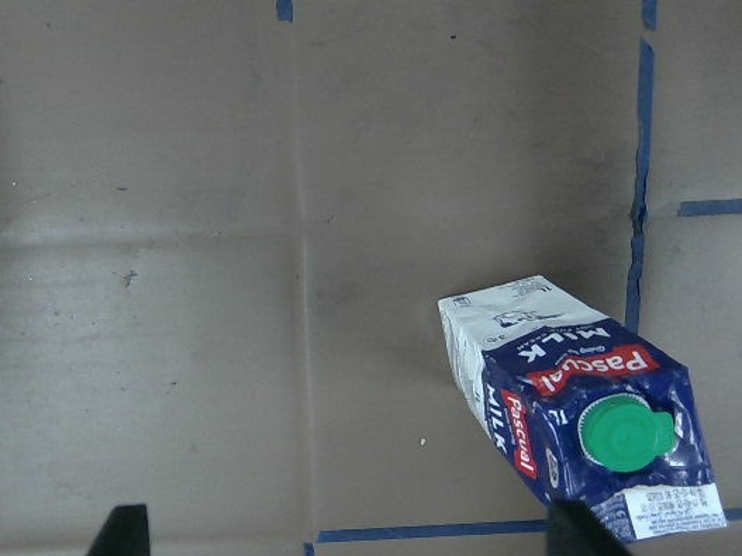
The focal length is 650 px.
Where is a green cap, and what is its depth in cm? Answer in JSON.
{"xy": [623, 435], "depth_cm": 27.7}
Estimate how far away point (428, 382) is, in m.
0.476
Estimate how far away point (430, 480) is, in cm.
49.2
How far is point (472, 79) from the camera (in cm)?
43.4
